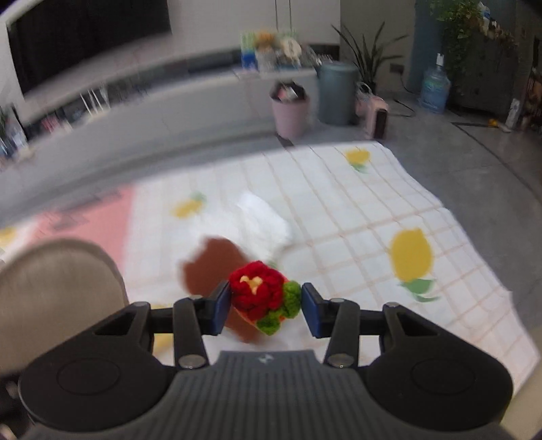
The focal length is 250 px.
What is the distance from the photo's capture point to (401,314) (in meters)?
0.075

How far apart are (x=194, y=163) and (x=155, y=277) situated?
1031mm

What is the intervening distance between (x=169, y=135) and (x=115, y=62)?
69.2cm

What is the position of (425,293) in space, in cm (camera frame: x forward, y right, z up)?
(26.7, 19.6, -8.2)

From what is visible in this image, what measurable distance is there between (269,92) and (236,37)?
47.5cm

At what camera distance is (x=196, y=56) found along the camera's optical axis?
134.1cm

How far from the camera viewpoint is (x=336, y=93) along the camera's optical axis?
1.304 meters

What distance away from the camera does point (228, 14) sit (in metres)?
1.172

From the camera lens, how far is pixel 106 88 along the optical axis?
4.178 ft

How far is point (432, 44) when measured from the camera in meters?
1.446

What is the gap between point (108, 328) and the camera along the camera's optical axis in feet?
0.215

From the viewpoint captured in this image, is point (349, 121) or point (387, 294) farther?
point (349, 121)

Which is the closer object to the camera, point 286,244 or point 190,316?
point 190,316

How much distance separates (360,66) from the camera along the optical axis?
146.1cm

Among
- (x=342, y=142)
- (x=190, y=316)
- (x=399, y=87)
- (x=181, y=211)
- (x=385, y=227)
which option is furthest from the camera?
(x=399, y=87)

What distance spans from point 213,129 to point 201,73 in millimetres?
442

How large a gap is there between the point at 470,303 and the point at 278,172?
0.375 metres

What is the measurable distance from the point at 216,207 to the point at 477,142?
6.803ft

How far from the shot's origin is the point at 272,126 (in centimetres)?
146.3

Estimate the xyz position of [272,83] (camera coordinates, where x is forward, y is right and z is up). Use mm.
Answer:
(1380, 25, 887)

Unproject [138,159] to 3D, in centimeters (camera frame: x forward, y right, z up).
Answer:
(134.5, -78.5, 41.3)

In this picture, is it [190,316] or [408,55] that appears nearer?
[190,316]

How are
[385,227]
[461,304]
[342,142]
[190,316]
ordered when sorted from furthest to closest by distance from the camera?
[342,142] > [385,227] > [461,304] > [190,316]
